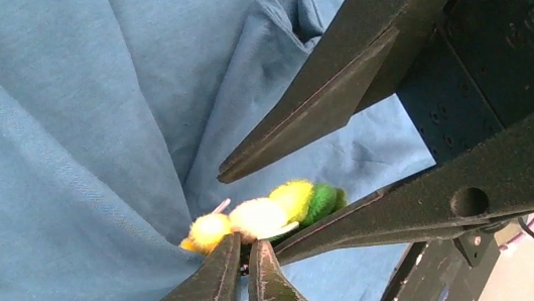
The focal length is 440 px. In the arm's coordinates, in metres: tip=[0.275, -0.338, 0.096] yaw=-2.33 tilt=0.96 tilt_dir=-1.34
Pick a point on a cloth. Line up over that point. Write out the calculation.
Cloth: at (67, 60)
Spot straight below the gripper: (155, 212)
Gap right in the picture ≈ -0.038 m
Gap up in the picture ≈ 0.067 m
Picture right, in the arm's axes = (cos(yaw), sin(yaw)) = (cos(-2.33), sin(-2.33)) = (-0.688, -0.725)
Picture up, in the arm's axes = (-sin(yaw), cos(yaw)) = (0.725, -0.688)
Move = gap right × picture right + gap up × picture up = -0.038 × (-0.688, -0.725) + 0.067 × (0.725, -0.688) = (0.075, -0.019) m
New position = tip + move = (0.275, -0.338) + (0.075, -0.019) = (0.350, -0.357) m
Length of the move = √(0.075² + (-0.019)²) = 0.077 m
Lined up already (within 0.02 m)? 0.077 ≥ 0.02, so no
